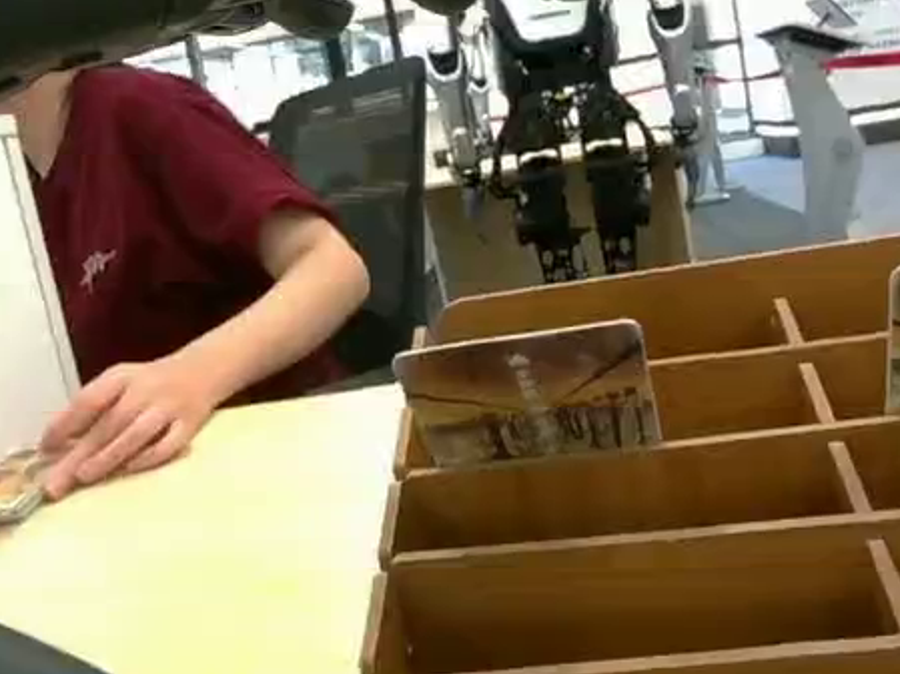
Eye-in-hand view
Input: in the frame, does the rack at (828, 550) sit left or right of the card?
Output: right
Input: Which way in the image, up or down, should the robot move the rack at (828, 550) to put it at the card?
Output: up
